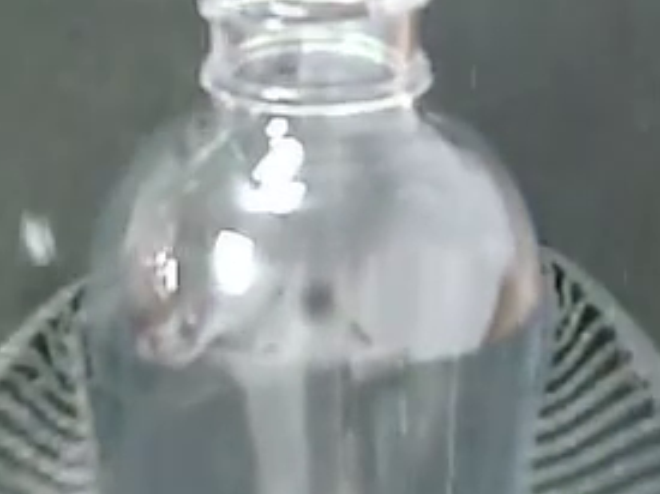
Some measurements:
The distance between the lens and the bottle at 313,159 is 0.101 m.
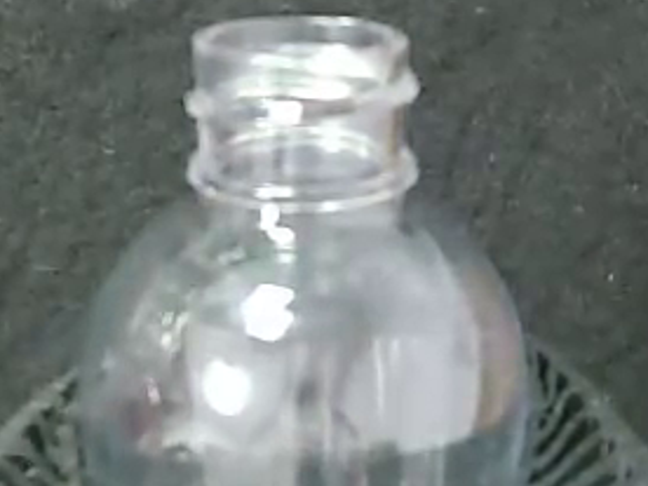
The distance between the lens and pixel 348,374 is 0.121 m.
